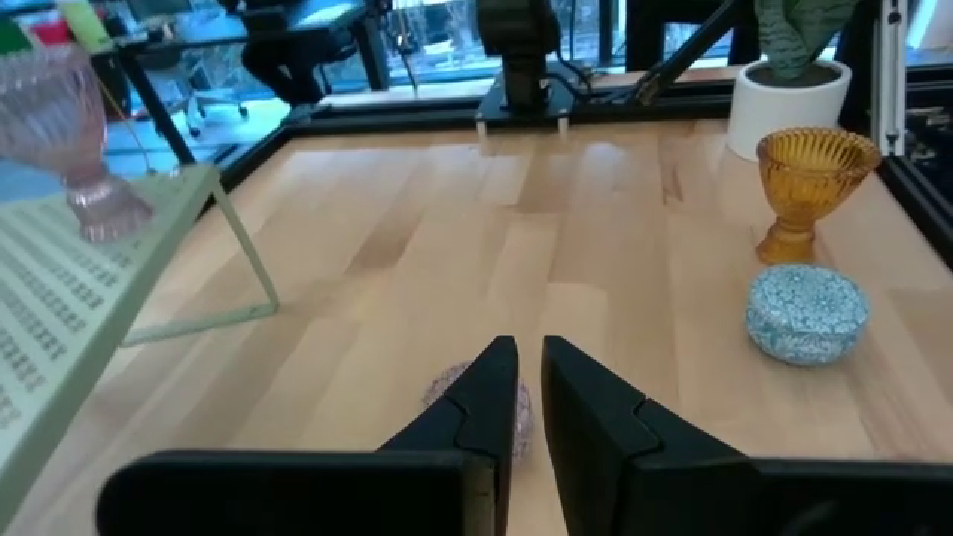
- delta to the pink stemmed holder at (x=51, y=99) (gripper frame) (centimeters; count right and up and forward as positive): [-22, 6, 16]
- Euclidean distance to the patterned holder at (x=809, y=310) from fingertips (centimeters): 26
